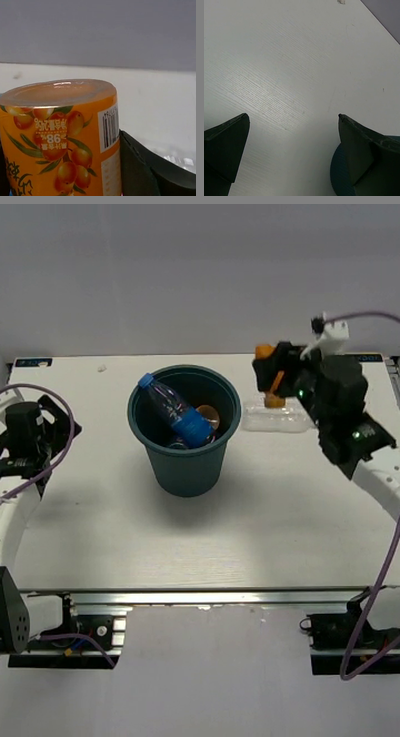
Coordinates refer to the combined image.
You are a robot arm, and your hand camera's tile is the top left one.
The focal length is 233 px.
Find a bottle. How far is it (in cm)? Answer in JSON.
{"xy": [57, 141], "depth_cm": 9.9}
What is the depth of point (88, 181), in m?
0.106
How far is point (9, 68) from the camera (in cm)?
76.5
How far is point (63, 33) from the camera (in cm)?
59.6
